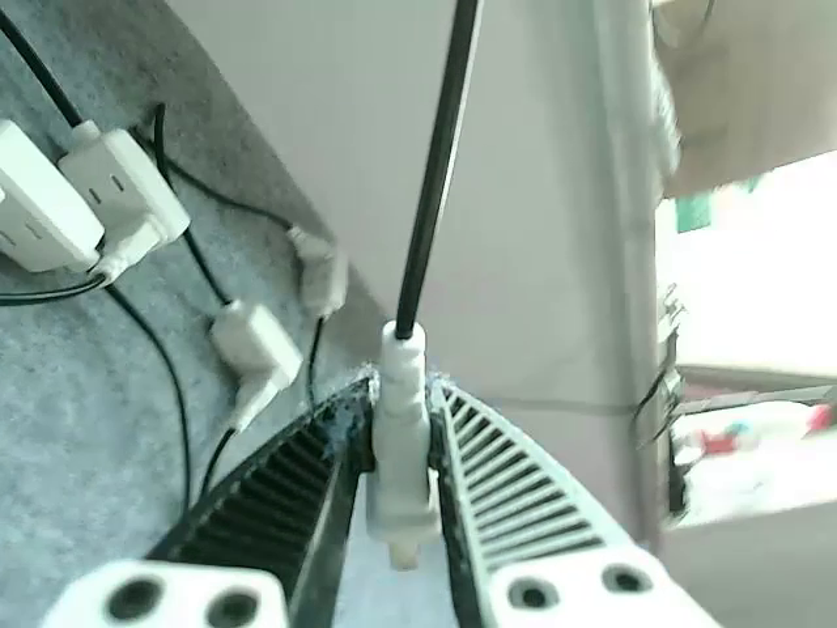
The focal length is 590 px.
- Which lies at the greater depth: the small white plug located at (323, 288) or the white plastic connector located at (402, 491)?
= small white plug
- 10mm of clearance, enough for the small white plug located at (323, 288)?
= no
